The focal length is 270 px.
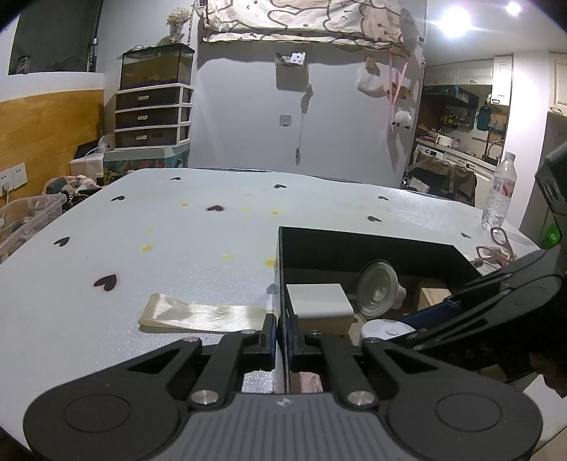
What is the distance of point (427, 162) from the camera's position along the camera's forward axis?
3.786 ft

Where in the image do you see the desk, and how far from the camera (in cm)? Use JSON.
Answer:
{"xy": [177, 248], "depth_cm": 31.9}

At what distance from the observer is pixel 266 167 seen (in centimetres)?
127.3

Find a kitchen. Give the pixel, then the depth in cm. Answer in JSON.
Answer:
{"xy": [471, 124], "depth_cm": 223.4}

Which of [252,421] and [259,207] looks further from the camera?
[259,207]

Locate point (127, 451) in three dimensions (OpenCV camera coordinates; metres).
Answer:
(-0.032, 0.039, 0.036)

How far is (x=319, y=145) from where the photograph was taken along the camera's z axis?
3.999 ft

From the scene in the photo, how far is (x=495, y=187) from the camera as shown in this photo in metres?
0.514

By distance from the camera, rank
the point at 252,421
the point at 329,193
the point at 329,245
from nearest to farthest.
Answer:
the point at 252,421
the point at 329,245
the point at 329,193

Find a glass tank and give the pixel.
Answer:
[155,65]

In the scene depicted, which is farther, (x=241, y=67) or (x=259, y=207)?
(x=241, y=67)

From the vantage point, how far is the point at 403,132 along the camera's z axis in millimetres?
1141

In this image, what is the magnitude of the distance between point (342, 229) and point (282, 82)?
1.013m

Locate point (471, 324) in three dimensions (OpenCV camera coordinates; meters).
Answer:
(0.096, 0.033, 0.107)

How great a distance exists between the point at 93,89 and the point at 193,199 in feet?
3.944

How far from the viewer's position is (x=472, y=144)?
7.520 feet

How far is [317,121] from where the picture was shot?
1.156 metres

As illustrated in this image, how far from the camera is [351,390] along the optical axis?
6.2cm

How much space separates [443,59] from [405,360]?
134.09 inches

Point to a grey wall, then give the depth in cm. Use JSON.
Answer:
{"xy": [247, 117], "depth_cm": 114.8}

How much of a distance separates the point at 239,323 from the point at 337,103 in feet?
4.036
